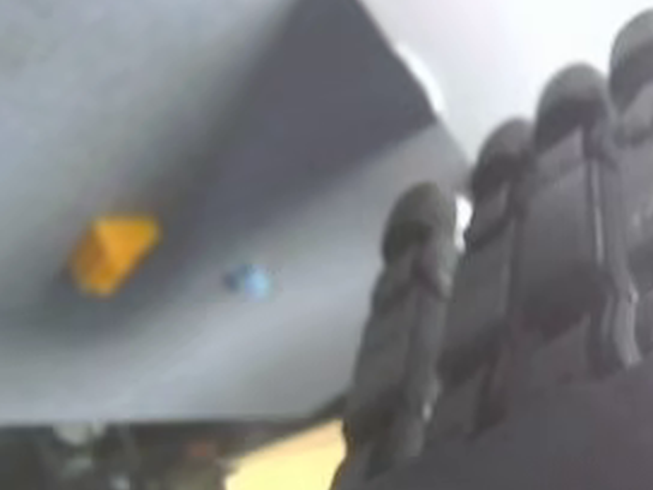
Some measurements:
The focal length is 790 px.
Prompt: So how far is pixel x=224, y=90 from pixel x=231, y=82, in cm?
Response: 0.5 cm

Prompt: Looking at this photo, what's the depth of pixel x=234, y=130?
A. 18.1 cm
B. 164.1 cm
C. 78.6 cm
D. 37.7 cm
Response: D

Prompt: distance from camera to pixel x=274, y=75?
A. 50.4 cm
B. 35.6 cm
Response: B

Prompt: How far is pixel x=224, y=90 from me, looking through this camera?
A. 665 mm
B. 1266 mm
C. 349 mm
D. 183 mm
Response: C

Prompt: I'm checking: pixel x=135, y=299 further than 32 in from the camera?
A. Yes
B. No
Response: B

